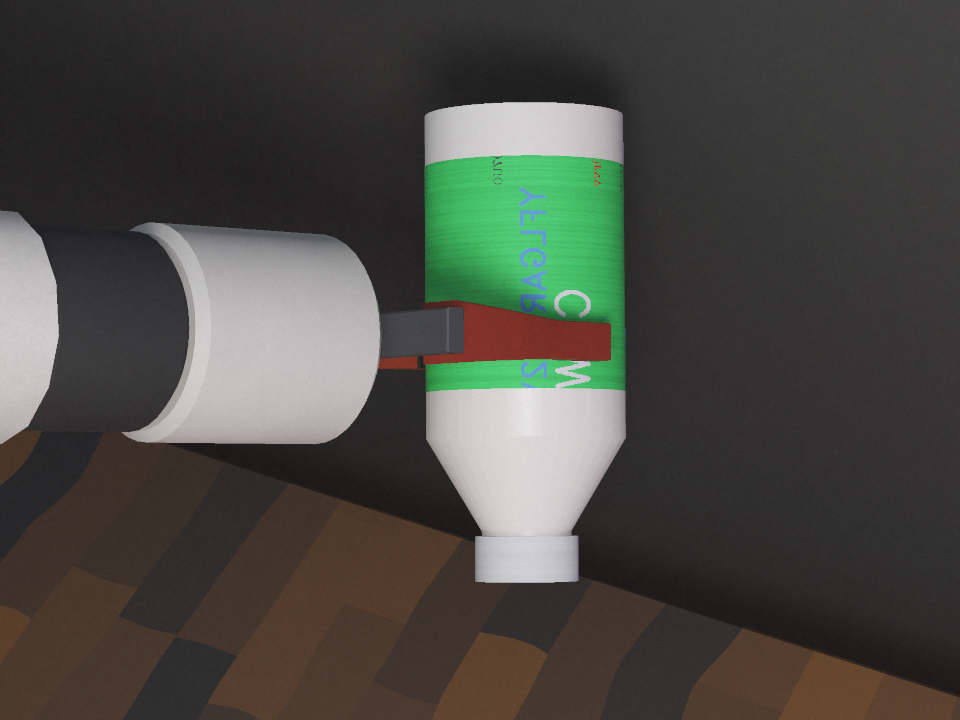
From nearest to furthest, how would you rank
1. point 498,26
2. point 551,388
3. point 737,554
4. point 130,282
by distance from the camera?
point 130,282, point 551,388, point 498,26, point 737,554

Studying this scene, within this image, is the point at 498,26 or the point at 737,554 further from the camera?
the point at 737,554

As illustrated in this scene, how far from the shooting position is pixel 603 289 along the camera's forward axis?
2.600ft

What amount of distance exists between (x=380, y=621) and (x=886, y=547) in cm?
18.3

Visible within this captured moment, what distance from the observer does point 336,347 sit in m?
0.730

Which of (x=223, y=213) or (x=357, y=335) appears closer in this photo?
(x=357, y=335)

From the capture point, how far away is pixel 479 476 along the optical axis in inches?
31.14

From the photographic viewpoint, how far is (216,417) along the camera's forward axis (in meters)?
0.717

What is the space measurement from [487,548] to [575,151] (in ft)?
0.381

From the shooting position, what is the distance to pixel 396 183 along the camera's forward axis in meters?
0.961

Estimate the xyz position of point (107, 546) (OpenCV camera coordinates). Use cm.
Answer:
(-14.2, 7.1, 106.2)

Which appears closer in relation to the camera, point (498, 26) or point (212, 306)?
point (212, 306)

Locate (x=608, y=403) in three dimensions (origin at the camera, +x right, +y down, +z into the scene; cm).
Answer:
(3.7, 1.2, 79.3)

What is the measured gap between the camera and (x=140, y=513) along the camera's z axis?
1069 millimetres

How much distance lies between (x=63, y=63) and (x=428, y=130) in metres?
0.255

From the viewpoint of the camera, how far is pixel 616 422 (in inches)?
31.35

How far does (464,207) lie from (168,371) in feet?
0.407

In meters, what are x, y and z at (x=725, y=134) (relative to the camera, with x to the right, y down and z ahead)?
(0.074, -0.068, 0.844)

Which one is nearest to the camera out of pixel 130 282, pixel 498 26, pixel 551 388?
pixel 130 282

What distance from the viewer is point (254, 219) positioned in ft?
3.383

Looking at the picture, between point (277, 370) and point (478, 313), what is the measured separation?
2.21 inches

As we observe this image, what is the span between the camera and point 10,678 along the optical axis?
1032 mm

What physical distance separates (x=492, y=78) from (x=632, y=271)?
3.44 inches
